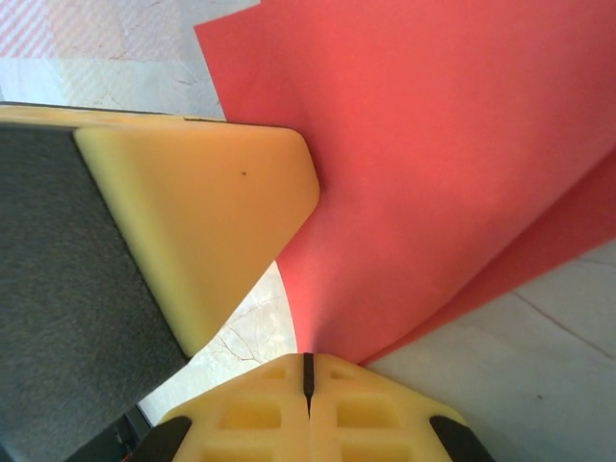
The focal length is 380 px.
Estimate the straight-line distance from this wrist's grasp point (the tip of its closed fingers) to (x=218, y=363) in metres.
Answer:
0.067

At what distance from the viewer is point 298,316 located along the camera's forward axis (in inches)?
3.78

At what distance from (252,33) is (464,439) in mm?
82

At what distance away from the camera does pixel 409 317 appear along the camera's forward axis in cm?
6.9

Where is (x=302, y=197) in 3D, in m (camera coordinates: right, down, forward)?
(0.000, -0.006, 0.071)

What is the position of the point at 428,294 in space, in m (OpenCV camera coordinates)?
(0.022, 0.011, 0.065)

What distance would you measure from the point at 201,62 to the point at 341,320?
0.247 ft

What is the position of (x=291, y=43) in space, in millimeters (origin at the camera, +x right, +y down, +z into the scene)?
(-2, -36, 71)

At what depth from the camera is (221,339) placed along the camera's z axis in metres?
0.139

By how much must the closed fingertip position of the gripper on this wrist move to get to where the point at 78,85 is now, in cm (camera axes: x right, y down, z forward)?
(-11.5, -10.9, 9.6)

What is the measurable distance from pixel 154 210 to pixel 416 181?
0.129 feet

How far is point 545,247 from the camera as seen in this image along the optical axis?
50mm

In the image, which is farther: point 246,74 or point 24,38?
point 24,38

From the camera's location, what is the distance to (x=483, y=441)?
6.5 centimetres

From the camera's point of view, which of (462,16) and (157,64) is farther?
(157,64)

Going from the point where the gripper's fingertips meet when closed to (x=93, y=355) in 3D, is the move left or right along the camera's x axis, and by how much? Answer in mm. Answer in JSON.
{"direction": "left", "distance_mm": 29}

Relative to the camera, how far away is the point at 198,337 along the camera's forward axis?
2.15 inches

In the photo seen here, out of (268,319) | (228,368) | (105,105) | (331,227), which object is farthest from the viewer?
(105,105)

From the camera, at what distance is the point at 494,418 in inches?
2.45

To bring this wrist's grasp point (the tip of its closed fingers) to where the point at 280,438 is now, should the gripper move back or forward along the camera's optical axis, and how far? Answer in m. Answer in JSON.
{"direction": "back", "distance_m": 0.036}

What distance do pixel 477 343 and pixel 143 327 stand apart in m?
0.051

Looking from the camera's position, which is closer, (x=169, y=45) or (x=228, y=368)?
(x=169, y=45)

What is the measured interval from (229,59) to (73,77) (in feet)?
0.513

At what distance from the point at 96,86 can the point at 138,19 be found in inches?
2.46

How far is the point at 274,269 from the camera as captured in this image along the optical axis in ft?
0.329

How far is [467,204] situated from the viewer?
0.182 feet

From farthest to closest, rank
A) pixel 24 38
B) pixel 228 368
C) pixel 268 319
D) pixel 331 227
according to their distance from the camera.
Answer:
pixel 24 38, pixel 228 368, pixel 268 319, pixel 331 227
